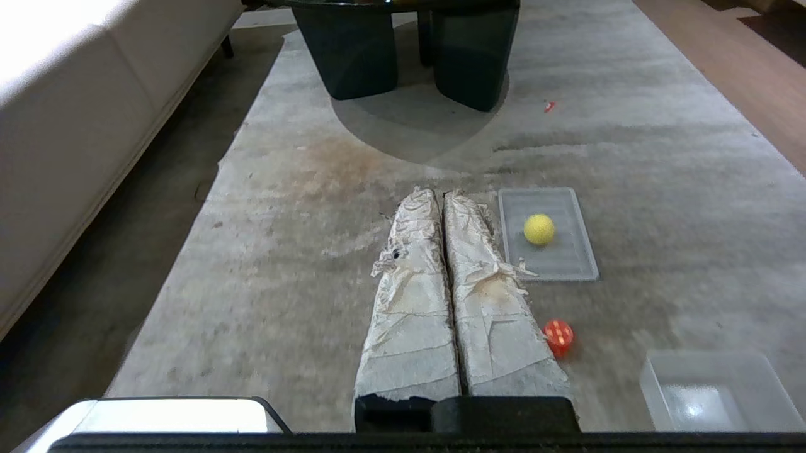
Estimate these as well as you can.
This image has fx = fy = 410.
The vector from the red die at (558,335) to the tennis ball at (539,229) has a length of 24.1 cm.
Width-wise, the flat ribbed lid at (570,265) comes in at 19.0 cm.
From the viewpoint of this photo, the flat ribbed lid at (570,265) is 85.8 cm away.
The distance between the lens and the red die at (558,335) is 70.6 cm.
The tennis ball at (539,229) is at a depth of 86.1 cm.
